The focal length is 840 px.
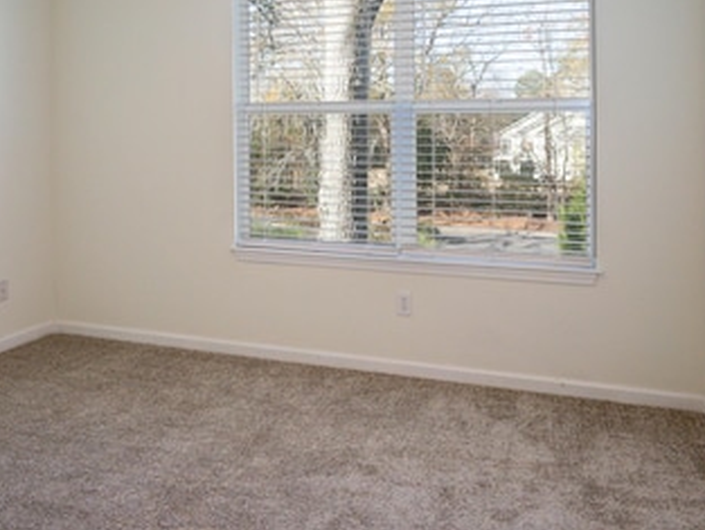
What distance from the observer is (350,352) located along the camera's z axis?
14.9 feet

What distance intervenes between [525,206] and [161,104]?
211cm

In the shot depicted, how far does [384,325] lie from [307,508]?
1.76m

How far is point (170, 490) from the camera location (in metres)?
2.88

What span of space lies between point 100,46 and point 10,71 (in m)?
0.55

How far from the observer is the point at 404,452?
11.0 ft

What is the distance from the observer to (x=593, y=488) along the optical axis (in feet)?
10.0

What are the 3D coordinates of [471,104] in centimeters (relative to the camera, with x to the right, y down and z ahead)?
(58, -79, 421)

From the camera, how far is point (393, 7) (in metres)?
4.31

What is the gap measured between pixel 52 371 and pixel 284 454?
65.9 inches

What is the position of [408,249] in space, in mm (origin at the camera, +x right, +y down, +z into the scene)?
(282, -82, 4416)

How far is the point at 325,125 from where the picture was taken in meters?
4.52

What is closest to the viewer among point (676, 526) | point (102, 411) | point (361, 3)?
point (676, 526)

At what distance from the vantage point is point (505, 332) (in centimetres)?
425

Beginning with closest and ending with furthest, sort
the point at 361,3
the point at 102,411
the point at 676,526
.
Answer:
1. the point at 676,526
2. the point at 102,411
3. the point at 361,3

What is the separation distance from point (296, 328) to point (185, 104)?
55.4 inches

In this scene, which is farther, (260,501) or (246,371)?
(246,371)

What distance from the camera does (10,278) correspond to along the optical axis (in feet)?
15.4

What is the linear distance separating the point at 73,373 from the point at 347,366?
1.44 m

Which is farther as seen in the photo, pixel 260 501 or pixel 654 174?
pixel 654 174

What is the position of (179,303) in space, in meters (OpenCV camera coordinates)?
(-1.02, 0.22, 4.85)

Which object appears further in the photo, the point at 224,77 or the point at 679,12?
the point at 224,77

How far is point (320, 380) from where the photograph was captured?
431cm
